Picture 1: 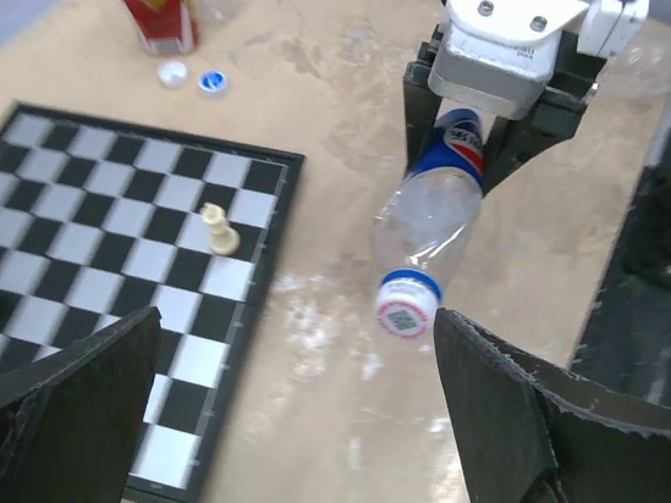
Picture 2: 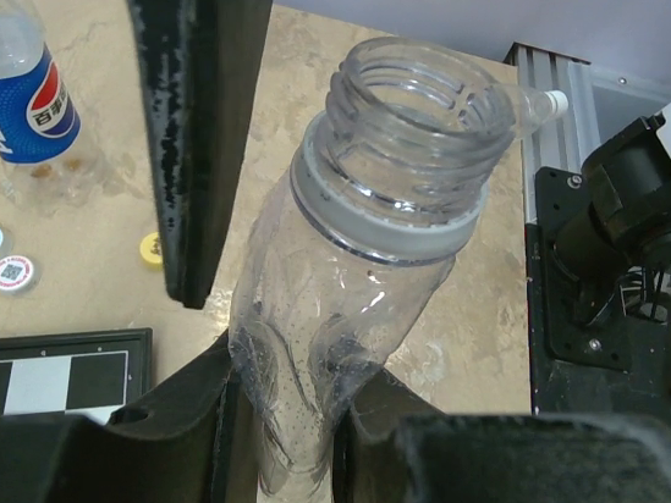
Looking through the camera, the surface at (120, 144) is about 16.7 inches away.
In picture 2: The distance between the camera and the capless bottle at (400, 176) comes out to 2.7 inches.
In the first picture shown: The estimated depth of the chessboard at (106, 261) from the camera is 16.0 inches.
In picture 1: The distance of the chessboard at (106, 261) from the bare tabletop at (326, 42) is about 13.9 inches.
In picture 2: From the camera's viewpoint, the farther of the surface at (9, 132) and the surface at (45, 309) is the surface at (45, 309).
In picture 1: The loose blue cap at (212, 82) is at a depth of 20.1 inches.
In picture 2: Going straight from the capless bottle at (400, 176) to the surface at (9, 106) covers 12.1 inches.
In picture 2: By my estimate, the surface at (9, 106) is 11.0 inches from the camera.
